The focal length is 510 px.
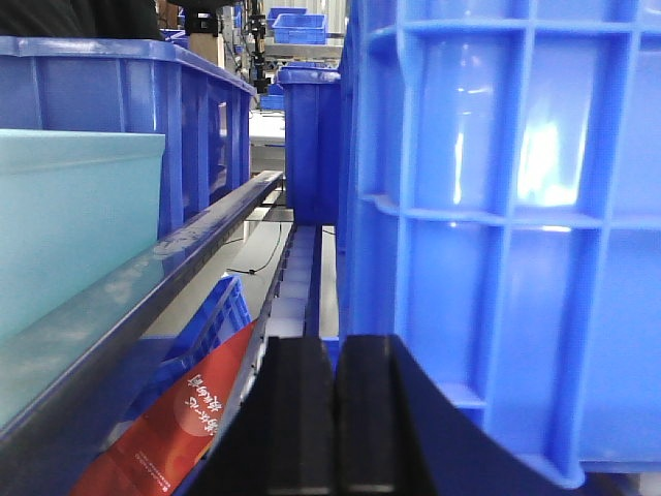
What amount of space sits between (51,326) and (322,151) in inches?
14.18

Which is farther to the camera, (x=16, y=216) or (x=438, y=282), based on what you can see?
(x=16, y=216)

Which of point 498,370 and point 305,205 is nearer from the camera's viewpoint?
point 498,370

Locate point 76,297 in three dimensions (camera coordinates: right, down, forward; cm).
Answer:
(-13.8, 3.6, 28.0)

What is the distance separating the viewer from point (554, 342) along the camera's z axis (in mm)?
175

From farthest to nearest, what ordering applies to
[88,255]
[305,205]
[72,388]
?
[305,205] → [88,255] → [72,388]

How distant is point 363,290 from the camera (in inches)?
8.31

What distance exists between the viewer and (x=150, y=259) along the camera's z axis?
13.80 inches

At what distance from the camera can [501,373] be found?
0.18 m

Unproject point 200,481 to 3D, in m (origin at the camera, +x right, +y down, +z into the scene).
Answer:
(-0.017, 0.034, 0.069)

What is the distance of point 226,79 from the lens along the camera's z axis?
0.56 m

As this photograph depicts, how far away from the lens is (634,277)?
171 millimetres

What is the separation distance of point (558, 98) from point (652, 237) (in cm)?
5.7

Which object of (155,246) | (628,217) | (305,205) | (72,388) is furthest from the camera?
(305,205)

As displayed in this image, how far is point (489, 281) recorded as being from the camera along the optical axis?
0.554 feet

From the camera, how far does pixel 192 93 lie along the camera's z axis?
0.46 meters

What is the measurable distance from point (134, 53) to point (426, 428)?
14.91 inches

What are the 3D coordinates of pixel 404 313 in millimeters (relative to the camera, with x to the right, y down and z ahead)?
(25, 28, 175)

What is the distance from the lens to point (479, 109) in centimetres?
15.6

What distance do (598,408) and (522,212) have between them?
0.09m

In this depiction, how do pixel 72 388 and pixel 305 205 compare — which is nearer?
pixel 72 388

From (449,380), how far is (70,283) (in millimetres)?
207
